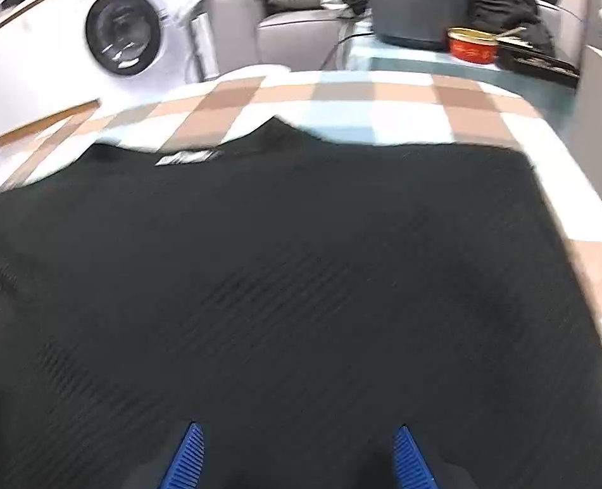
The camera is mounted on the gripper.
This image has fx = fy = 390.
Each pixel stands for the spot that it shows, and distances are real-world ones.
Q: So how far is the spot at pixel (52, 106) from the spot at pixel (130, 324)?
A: ~242.1cm
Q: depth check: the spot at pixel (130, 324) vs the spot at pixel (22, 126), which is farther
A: the spot at pixel (22, 126)
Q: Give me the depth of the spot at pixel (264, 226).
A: ~21.3cm
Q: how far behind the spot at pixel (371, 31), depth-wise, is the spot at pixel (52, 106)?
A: ~93.1cm
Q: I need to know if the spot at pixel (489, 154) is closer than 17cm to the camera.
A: no
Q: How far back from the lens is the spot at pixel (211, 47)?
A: ~157.0cm
